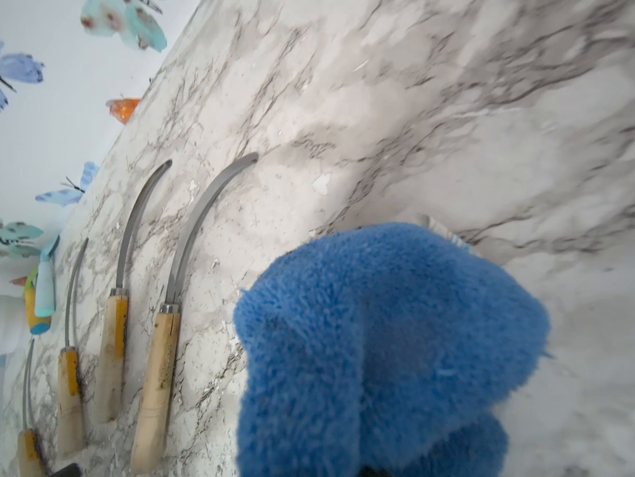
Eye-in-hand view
**Along the viewing direction, how far away is the spot at pixel (581,177)? (in millimetres) Tell me briefly.**
Roughly 120 millimetres.

**How far into the scene is the spot at pixel (107,179), counting from the camera? (in millimetres) Tell me briefly.**
About 416 millimetres from the camera.

**How much distance separates the camera from the spot at pixel (85,392)? (in millimetres) Tell me briefly.**
Somewhere near 359 millimetres.

**What's the depth of the spot at pixel (263,234) in this frame? (in millimetres) Answer in a sentence.**
I'd say 216 millimetres.

**The spot at pixel (454,180) — depth? (in millimetres) Tell me briefly.**
Close to 146 millimetres.

